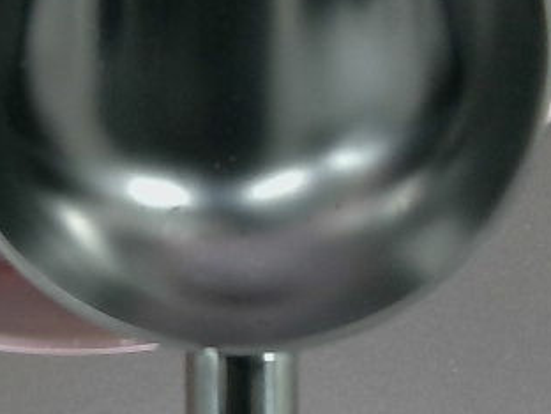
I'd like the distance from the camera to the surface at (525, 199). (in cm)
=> Looks like 27 cm.
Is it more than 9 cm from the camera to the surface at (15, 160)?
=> Yep
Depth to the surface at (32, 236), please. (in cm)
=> About 12 cm from the camera.
